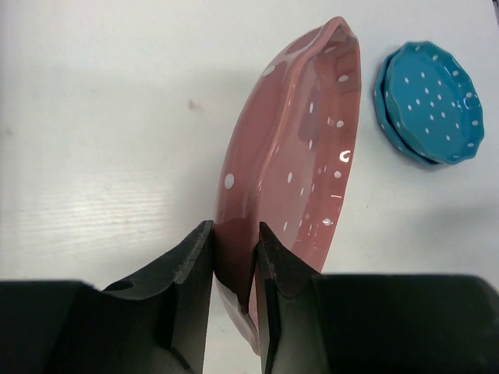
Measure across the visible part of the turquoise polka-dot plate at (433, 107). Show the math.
Real span ≈ 19.3 cm
Edges: (408, 42), (456, 162)
Apparent span = √((456 − 408)² + (162 − 42)²) = 129 px
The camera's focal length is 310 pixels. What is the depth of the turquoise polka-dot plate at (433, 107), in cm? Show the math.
Distance from the camera = focal length × real span ÷ apparent span = 310 × 19.3 ÷ 129 = 46.4 cm
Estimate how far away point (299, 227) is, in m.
0.246
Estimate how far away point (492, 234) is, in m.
0.498
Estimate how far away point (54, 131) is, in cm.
31.6
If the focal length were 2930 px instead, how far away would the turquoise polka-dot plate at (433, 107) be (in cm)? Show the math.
Distance from the camera = focal length × real span ÷ apparent span = 2930 × 19.3 ÷ 129 = 438.4 cm
